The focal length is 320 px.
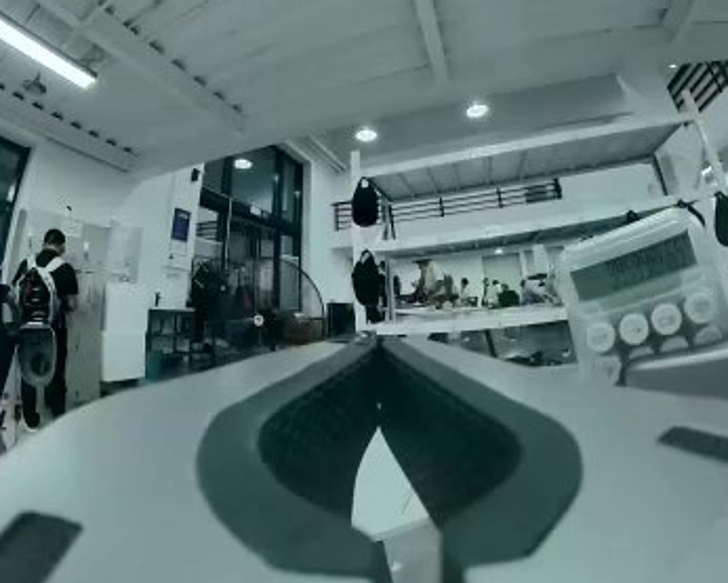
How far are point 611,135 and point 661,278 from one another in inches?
69.63

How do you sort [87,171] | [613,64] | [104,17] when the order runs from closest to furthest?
[104,17]
[613,64]
[87,171]

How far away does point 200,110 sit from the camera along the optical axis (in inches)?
86.55

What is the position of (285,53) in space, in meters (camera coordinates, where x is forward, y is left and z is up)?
(1.816, 0.606, 1.669)

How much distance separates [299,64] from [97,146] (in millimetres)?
2759

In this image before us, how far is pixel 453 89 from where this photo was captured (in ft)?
6.575

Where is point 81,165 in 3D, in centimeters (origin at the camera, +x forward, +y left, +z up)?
(271.2, 322.2, 116.3)

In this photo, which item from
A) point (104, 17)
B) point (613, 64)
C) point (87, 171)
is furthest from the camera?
point (87, 171)

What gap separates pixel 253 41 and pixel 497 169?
1.888 metres

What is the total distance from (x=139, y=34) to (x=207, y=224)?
12.144 feet

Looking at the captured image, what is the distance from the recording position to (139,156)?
10.683 ft

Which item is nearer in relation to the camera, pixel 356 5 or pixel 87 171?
pixel 356 5

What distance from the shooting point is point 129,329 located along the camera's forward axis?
311.5 cm

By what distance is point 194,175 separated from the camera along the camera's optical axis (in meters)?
4.302

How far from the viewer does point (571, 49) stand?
1.646 metres

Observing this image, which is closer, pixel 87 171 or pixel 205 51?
pixel 205 51

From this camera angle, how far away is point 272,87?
220.2 cm

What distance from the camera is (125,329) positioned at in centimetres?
306.2

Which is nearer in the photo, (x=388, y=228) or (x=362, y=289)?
(x=362, y=289)

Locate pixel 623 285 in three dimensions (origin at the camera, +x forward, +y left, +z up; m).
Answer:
(0.157, -0.150, -0.006)

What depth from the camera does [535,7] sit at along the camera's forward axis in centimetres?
134.6

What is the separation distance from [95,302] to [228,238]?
111.93 inches
